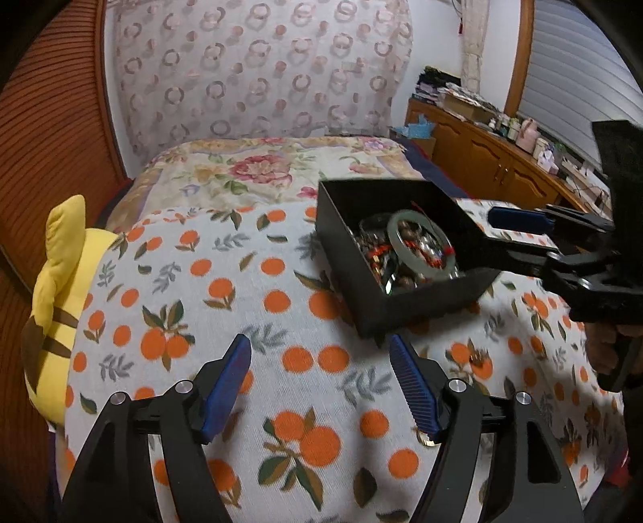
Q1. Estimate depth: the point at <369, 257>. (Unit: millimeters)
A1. Approx. 202 millimeters.

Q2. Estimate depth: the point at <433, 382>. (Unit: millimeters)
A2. Approx. 78 millimeters.

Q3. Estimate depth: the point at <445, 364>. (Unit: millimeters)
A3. Approx. 162 millimeters.

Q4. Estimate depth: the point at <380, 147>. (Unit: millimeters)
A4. Approx. 1191 millimeters.

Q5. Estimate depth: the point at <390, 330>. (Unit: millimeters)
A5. Approx. 175 millimeters.

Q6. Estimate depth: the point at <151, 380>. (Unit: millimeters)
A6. Approx. 134 millimeters.

